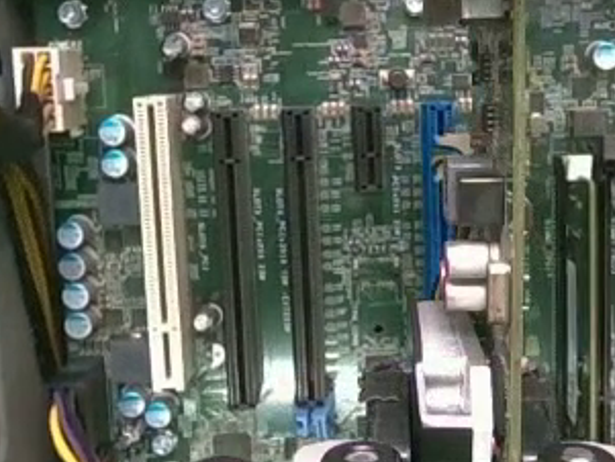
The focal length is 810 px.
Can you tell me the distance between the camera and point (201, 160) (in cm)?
24.3

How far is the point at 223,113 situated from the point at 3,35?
65 millimetres

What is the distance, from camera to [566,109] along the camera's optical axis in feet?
0.765

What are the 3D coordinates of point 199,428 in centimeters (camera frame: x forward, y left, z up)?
(25.9, 3.2, -6.0)

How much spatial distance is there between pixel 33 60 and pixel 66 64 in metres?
0.010

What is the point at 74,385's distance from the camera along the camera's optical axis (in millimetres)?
238

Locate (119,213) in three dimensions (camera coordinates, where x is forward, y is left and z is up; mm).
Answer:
(244, 54, 6)

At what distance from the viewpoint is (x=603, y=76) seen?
0.754 feet

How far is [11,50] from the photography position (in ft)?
0.781

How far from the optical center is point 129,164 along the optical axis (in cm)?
23.9

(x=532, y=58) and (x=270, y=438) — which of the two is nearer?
(x=532, y=58)

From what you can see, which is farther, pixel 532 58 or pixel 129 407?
pixel 129 407

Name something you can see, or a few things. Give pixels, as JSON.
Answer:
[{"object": "gpu", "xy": [511, 266]}]

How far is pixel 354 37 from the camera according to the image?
0.234 m

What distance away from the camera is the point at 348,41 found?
0.234 meters

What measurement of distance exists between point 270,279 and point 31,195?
0.234ft

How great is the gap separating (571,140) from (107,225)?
0.141 m
